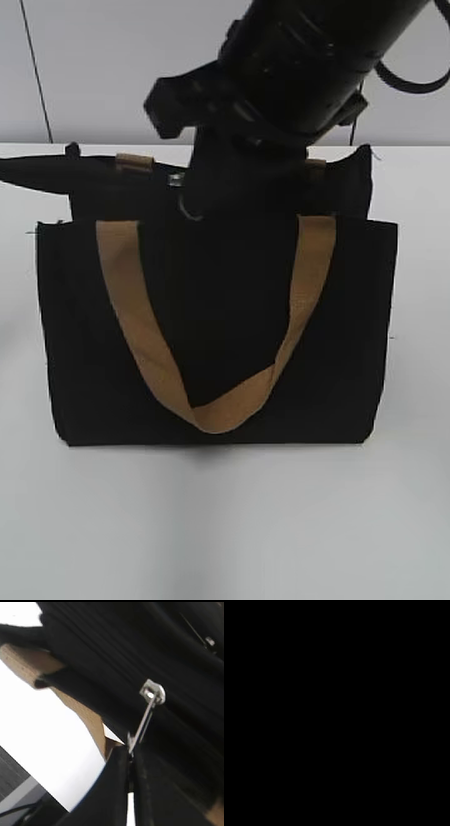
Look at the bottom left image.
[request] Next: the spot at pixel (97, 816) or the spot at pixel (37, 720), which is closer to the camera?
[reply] the spot at pixel (97, 816)
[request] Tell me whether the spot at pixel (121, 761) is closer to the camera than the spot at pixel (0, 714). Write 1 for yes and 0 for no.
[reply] 1
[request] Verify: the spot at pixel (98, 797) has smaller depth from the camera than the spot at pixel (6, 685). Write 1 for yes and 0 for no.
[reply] 1
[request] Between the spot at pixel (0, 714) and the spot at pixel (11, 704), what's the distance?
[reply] 2.1 centimeters
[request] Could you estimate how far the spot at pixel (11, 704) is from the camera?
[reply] 39.9 centimeters
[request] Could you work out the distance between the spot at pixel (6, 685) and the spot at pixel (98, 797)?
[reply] 34.8 centimeters
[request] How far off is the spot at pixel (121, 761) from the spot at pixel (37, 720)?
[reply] 29.9 centimeters
